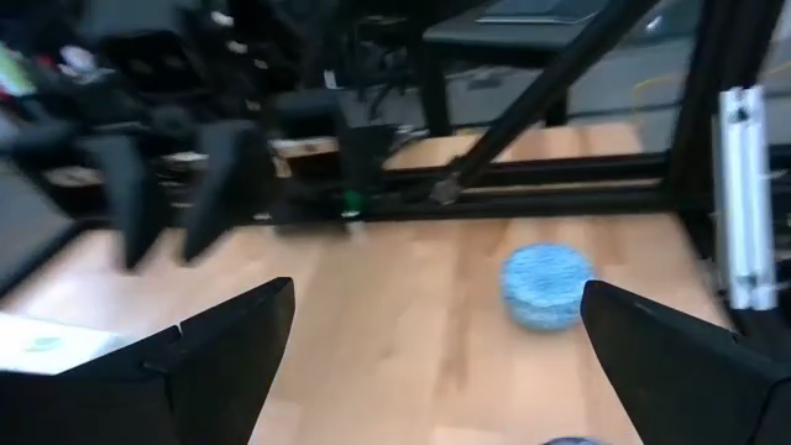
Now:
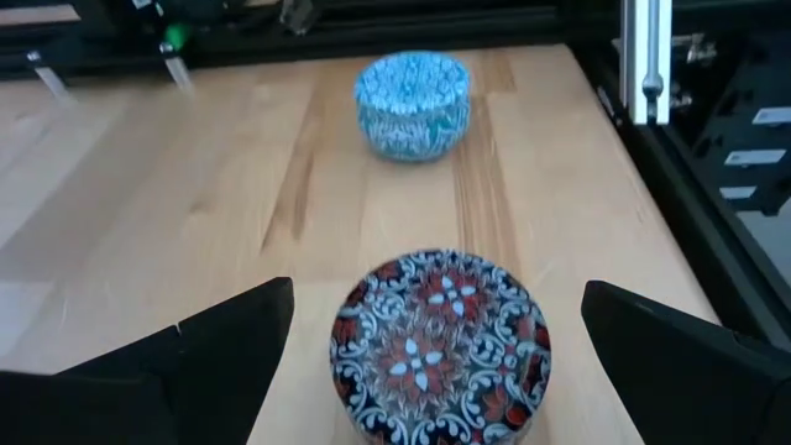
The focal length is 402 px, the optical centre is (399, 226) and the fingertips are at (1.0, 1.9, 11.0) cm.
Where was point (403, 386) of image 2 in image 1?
out of view
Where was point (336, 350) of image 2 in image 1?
out of view
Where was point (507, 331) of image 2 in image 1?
out of view
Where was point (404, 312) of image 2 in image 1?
out of view
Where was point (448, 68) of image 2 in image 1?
[572, 268]
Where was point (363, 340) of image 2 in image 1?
out of view
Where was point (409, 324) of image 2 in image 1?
out of view
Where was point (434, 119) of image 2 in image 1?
[562, 309]
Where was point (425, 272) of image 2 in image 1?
out of view
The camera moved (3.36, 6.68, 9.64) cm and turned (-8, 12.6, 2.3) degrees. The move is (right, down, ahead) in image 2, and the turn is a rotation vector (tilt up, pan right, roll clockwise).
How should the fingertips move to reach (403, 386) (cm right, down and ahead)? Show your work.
In image 1: out of view, so can't triangulate
Depth ≈ 10.1 cm
Right of the camera = (x - centre x) × depth / focal length = (403 - 399) × 10.1 / 402 = 0.1 cm
Down from the camera = (y - centre y) × depth / focal length = (386 - 226) × 10.1 / 402 = 4.0 cm
Offset = (right, down, depth) - fingertips = (0.1, 4.0, 10.1) - (1.0, 1.9, 11.0) = (-0.9, 2.1, -0.9) cm
Between the fingers? maybe
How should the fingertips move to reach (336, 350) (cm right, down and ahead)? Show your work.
In image 1: out of view, so can't triangulate
Depth ≈ 10.8 cm
Right of the camera = (x - centre x) × depth / focal length = (336 - 399) × 10.8 / 402 = -1.7 cm
Down from the camera = (y - centre y) × depth / focal length = (350 - 226) × 10.8 / 402 = 3.3 cm
Offset = (right, down, depth) - fingertips = (-1.7, 3.3, 10.8) - (1.0, 1.9, 11.0) = (-2.7, 1.4, -0.2) cm
Between the fingers? maybe
